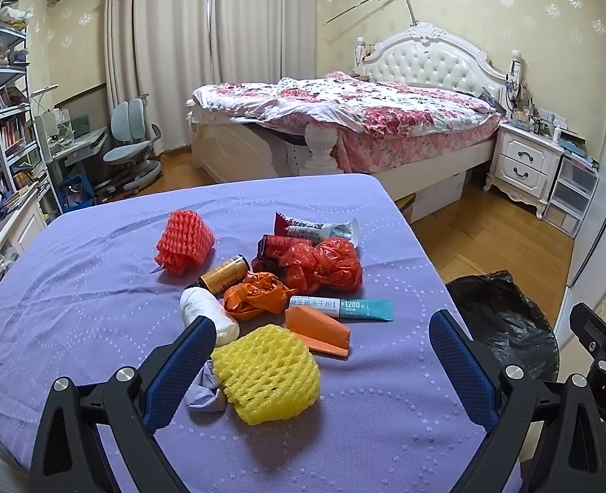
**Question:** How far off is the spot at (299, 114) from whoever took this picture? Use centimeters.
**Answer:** 66.6 centimeters.

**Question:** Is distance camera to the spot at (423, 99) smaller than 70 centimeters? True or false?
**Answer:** False.

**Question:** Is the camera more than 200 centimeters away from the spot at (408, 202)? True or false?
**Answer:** False.

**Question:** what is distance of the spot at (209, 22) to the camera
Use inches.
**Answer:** 76.6 inches.

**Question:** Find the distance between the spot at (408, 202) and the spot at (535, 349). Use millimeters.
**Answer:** 926 millimeters.

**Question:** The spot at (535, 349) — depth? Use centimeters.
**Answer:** 30.0 centimeters.

